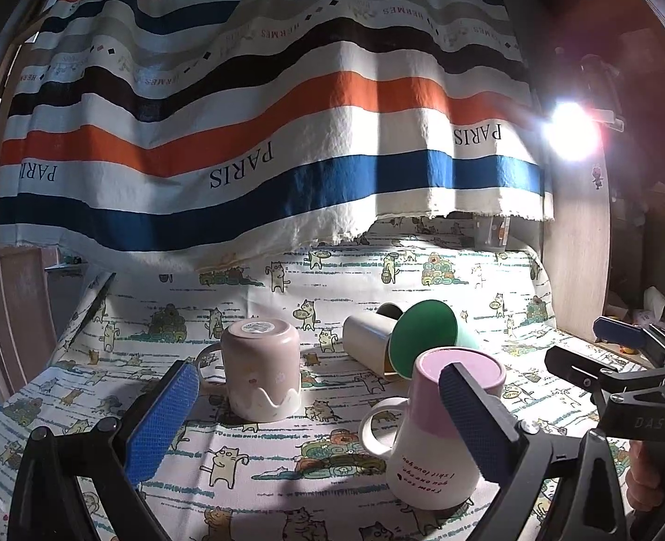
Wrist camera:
For this image, is the surface at (165, 142) less than 180 millimetres away from the camera? Reply YES or NO. NO
Are the camera and the surface at (488, 386) less than 300 millimetres apart? Reply YES or NO. YES
how far away is the surface at (238, 230) from the camera in this shot
A rough figure will do. Write numbers in words. three hundred eighty-seven millimetres
Depth to the surface at (421, 417), please. A rough figure will do. Write numbers in words. one hundred forty-five millimetres
